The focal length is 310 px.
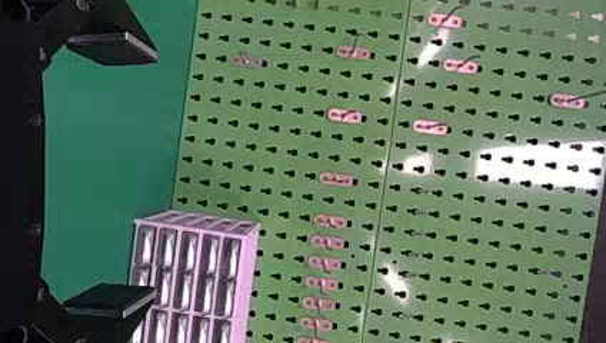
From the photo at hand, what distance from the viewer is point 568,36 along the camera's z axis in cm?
70.4

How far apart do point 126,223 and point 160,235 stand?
6.3 centimetres

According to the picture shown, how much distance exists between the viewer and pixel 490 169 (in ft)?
2.337

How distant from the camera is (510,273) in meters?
0.715

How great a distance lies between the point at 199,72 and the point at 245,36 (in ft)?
0.454

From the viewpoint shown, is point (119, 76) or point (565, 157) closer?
point (119, 76)

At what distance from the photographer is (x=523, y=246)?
0.712m

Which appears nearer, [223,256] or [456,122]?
[223,256]

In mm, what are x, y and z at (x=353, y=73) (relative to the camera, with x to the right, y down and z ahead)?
(121, -234, 721)

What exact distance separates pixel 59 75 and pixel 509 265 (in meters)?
0.921

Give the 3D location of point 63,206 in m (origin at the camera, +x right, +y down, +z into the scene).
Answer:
(-0.327, 0.045, 0.418)

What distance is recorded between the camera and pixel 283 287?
736 millimetres

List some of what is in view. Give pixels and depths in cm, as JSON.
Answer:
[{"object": "green pegboard", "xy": [285, 159], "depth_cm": 73.1}]

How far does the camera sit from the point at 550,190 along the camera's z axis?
71.0 centimetres

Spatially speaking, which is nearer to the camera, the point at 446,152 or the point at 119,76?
the point at 119,76

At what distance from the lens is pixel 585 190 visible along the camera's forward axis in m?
0.705

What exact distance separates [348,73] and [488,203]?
0.450 m

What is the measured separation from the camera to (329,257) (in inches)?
28.75
